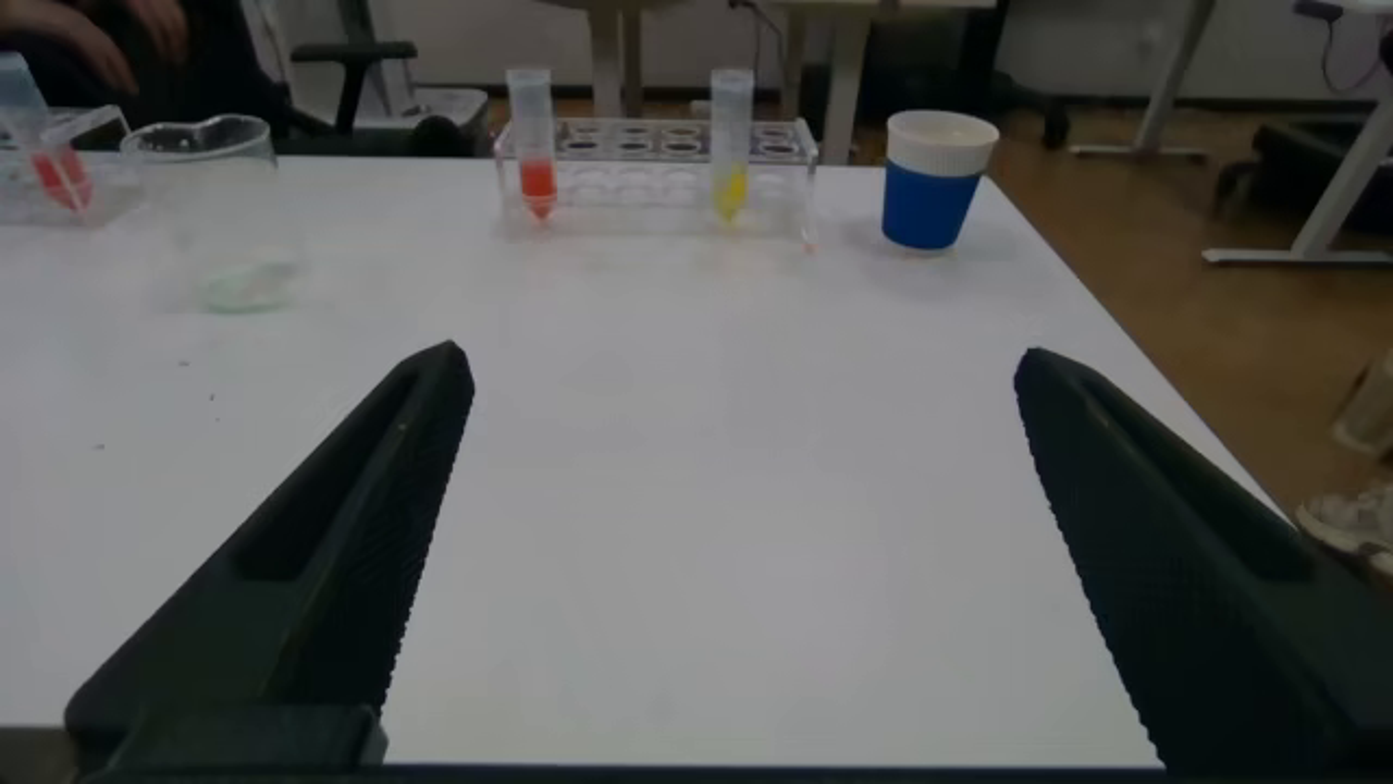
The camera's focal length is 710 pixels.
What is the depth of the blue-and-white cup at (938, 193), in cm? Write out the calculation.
Actual span ≈ 10.3 cm
Edges: (935, 248), (944, 111)
Span in pixels = √((944 − 935)² + (248 − 111)²) = 137 px
Distance = focal length × actual span / span in pixels = 710 × 10.3 / 137 = 53.4 cm
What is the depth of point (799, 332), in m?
0.459
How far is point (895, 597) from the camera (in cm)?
29.9
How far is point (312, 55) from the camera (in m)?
1.275
